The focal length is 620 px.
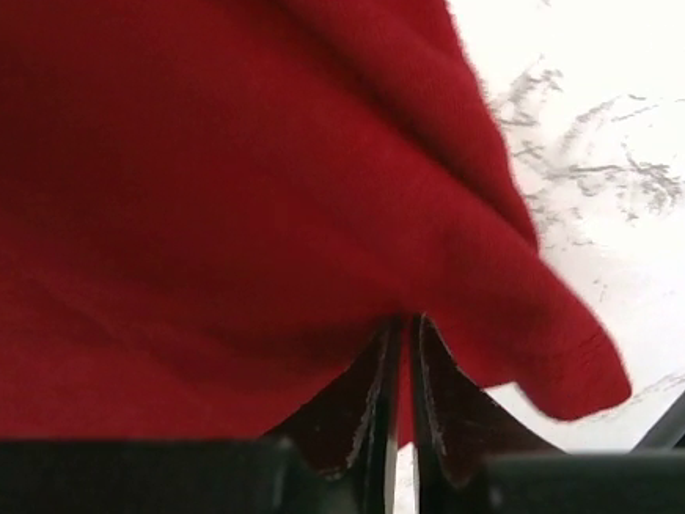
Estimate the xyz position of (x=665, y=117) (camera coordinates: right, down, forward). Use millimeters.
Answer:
(73, -32, 133)

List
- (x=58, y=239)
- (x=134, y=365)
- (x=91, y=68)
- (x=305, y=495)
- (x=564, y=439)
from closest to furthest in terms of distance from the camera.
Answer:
1. (x=305, y=495)
2. (x=91, y=68)
3. (x=58, y=239)
4. (x=134, y=365)
5. (x=564, y=439)

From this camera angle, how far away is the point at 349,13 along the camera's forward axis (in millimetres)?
100

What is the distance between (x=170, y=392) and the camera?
154mm

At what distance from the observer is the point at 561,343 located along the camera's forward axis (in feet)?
0.487

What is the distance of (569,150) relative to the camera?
13.4 centimetres

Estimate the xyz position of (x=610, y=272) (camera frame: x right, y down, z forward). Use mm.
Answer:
(75, 4, 165)

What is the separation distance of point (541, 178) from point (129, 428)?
118 millimetres

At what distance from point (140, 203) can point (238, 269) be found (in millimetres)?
24

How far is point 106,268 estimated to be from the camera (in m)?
0.129

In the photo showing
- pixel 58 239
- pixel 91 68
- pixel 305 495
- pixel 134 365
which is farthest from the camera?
pixel 134 365

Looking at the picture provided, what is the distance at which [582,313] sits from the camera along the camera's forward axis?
0.483 ft

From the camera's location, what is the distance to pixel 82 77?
4.10 inches

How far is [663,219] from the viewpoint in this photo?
0.510ft

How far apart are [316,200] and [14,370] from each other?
7.8 centimetres

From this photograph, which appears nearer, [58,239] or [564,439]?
[58,239]

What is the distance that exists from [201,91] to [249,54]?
0.034 ft

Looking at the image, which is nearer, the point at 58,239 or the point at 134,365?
the point at 58,239

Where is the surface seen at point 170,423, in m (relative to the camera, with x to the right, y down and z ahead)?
(-0.043, 0.042, 0.161)

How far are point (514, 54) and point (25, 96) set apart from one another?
8.6 cm

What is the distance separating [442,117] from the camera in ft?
0.373

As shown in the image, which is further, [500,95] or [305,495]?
[500,95]

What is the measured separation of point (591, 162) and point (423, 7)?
5.9 cm
